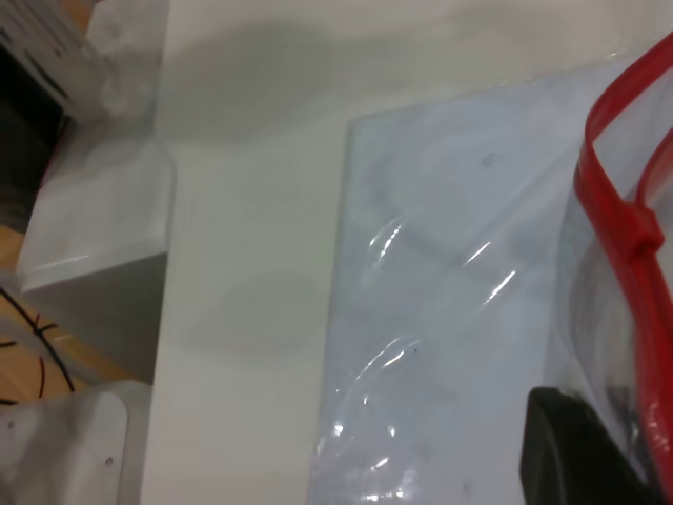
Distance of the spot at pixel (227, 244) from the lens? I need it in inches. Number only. 14.9
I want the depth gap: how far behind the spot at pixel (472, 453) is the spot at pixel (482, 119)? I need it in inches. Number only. 3.7
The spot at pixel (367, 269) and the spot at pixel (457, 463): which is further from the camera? spot at pixel (367, 269)
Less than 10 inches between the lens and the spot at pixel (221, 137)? no
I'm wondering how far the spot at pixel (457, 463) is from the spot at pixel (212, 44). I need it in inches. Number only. 15.0
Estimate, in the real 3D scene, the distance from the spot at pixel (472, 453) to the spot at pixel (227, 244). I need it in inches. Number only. 7.4
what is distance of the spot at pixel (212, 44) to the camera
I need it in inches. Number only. 19.9
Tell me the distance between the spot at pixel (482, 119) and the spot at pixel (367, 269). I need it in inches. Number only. 4.2
